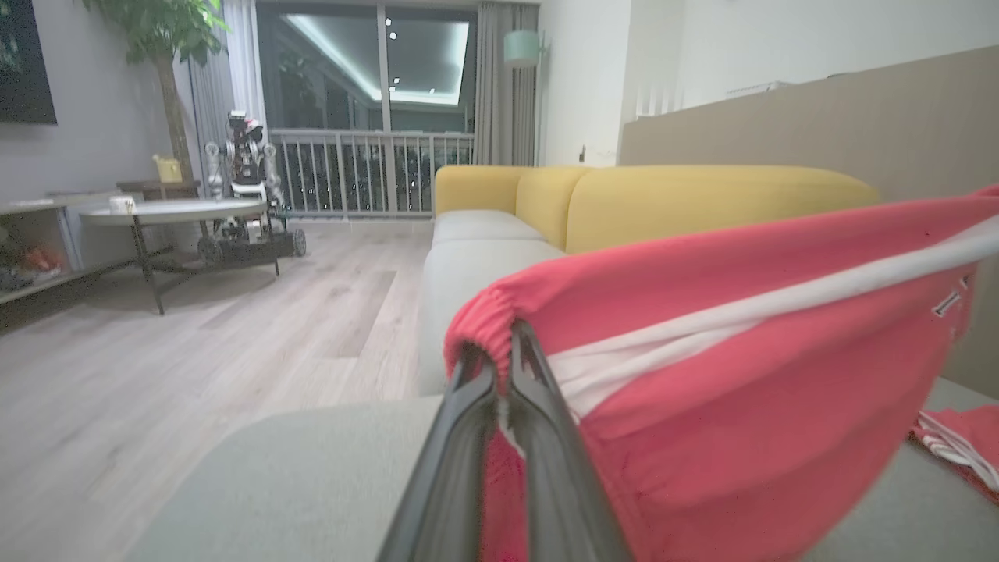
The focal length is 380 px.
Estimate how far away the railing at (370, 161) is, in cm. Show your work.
True size ≈ 77.2 cm
Edge pixels: (369, 217), (371, 131)
Apparent size = √((371 - 369)² + (217 - 131)²) = 86 px
Distance = focal length × true size / apparent size = 380 × 77.2 / 86 = 341.1 cm
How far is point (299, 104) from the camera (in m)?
3.392
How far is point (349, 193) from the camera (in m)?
3.515
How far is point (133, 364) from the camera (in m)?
1.238
